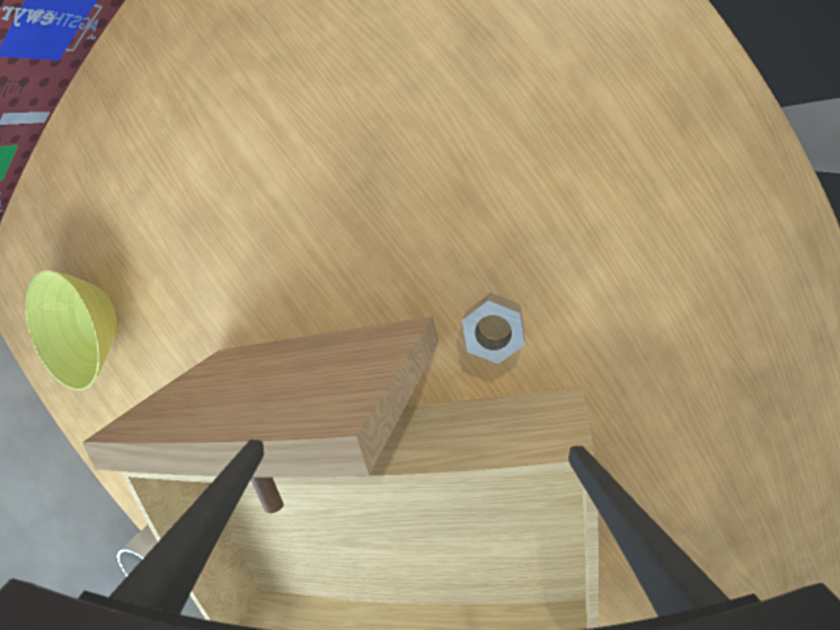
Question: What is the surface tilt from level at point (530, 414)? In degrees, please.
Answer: Approx. 90°.

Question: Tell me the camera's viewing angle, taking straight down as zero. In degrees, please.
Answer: Approx. 22°.

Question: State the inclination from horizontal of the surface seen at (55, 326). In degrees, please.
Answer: Approx. 61°.

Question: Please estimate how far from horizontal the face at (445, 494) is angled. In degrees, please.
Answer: Approx. 0°.

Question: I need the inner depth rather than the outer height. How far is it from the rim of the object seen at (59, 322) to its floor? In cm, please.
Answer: Approx. 4.9 cm.

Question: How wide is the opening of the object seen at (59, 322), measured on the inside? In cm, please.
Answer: Approx. 11.7 cm.

